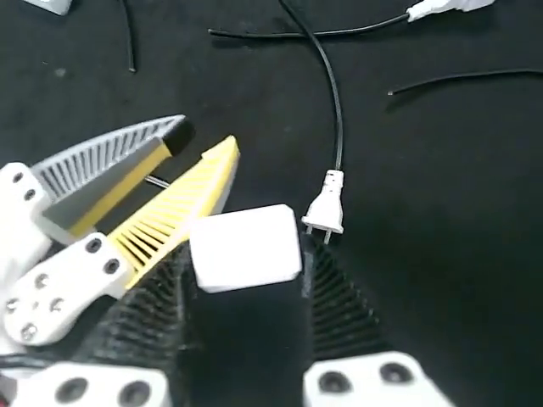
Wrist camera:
distance the white rectangular plastic socket block at pixel (246,242) and the black lead at pixel (327,203)

around 124 mm

Length of the white rectangular plastic socket block at pixel (246,242)?

around 34 mm

Which is more close to camera, the black lead at pixel (327,203) or the white rectangular plastic socket block at pixel (246,242)?

the white rectangular plastic socket block

How far is the black cloth-covered table at pixel (458,254) from me, looking through this camera?

around 246 mm

